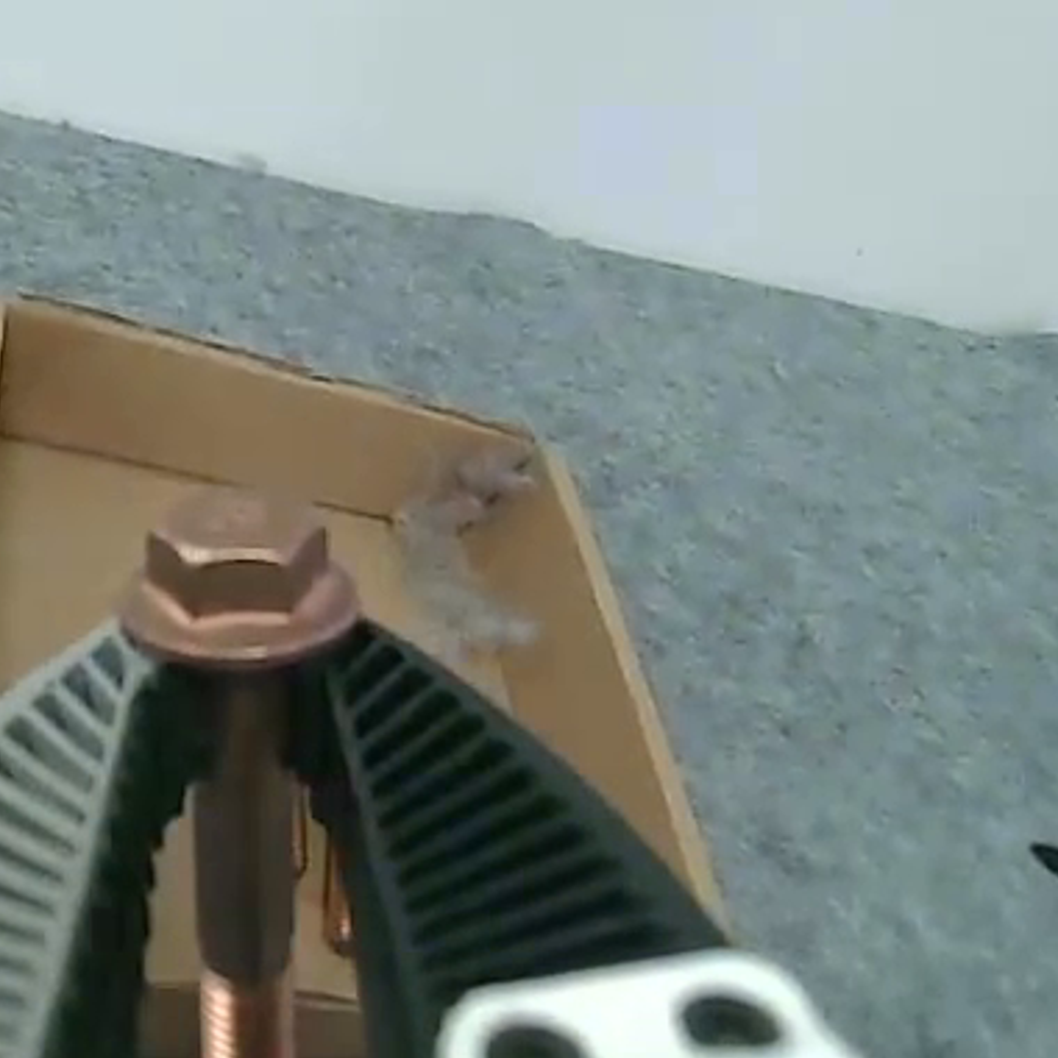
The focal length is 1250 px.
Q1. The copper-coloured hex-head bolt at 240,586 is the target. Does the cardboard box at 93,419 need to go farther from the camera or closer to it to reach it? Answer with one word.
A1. closer

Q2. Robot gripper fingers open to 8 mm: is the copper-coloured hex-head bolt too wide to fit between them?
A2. Yes.

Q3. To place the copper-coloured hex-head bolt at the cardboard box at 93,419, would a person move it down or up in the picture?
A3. up

